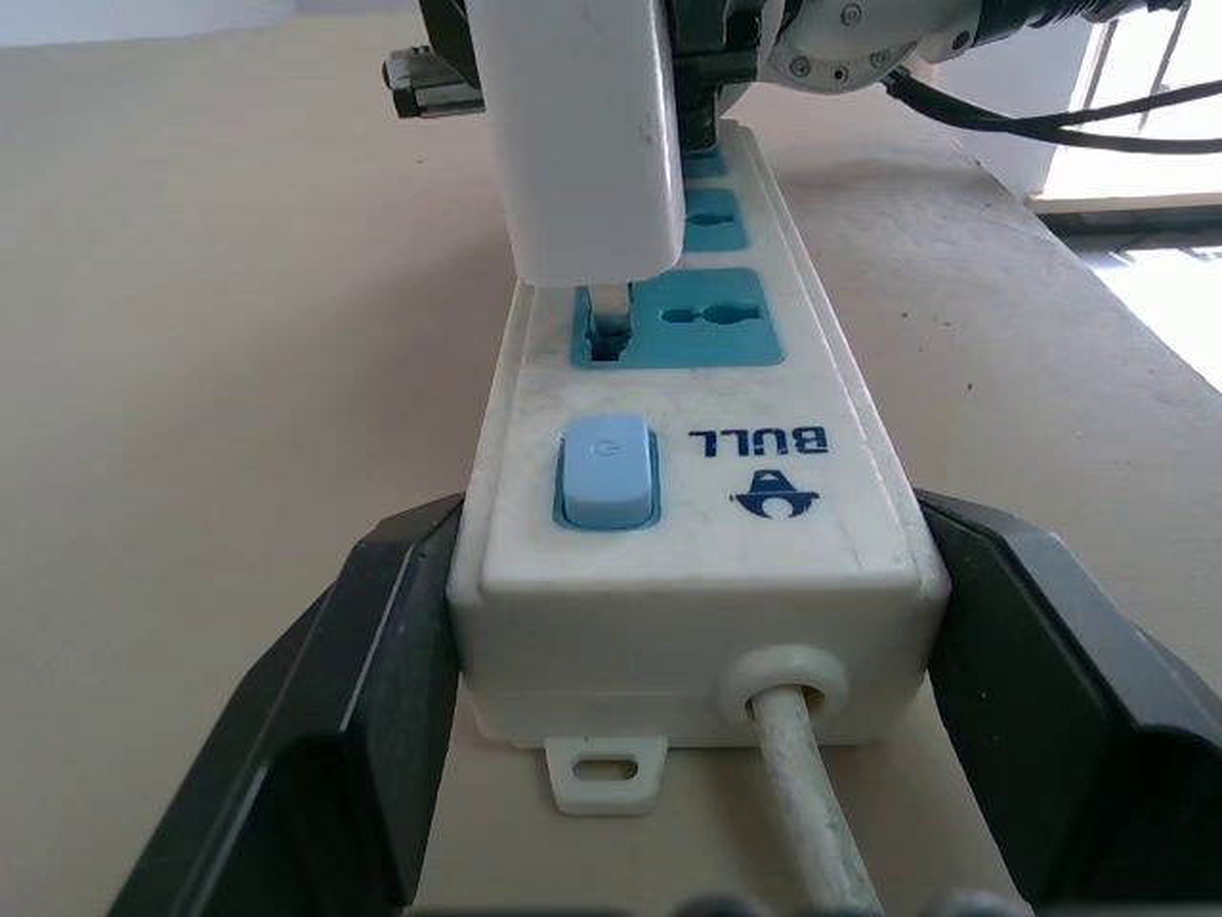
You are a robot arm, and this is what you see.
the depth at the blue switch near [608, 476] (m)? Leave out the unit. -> 0.091
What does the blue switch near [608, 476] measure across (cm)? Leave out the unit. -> 1.2
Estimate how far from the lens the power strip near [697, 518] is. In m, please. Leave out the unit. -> 0.090
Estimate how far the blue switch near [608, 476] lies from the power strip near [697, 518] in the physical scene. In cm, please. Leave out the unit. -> 1.2
